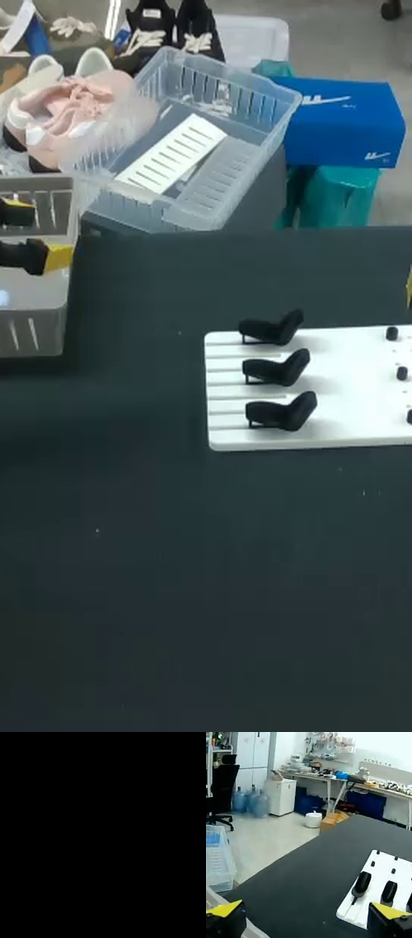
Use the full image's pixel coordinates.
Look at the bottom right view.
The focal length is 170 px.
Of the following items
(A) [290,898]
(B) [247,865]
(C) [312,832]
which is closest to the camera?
(A) [290,898]

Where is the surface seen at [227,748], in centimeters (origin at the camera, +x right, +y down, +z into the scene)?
(-147.6, -158.2, 264.6)

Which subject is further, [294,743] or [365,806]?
[294,743]

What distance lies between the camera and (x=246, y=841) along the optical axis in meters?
2.115

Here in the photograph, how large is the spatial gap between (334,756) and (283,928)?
352.8 cm

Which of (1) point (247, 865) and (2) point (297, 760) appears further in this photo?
(2) point (297, 760)

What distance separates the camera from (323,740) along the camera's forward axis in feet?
10.774

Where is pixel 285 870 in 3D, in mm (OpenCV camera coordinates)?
(-56, 85, 403)

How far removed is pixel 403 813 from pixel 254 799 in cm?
267.1

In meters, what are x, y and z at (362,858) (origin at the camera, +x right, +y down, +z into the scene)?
(0.153, 0.067, 0.483)

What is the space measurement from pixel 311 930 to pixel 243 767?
3.329m

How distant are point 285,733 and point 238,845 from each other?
2773 mm

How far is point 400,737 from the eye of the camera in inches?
96.84

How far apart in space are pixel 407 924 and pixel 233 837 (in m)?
2.328

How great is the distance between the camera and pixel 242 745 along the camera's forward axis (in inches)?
108.76

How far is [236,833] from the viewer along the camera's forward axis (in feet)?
7.423

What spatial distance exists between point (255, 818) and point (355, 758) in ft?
7.121

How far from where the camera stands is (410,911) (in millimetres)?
261

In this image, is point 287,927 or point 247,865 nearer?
point 287,927

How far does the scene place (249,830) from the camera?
2.407 metres

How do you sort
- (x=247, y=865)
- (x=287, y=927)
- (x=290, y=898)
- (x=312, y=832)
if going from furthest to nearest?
(x=312, y=832) → (x=247, y=865) → (x=290, y=898) → (x=287, y=927)

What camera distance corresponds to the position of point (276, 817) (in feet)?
9.728

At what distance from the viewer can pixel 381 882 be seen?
37.4cm
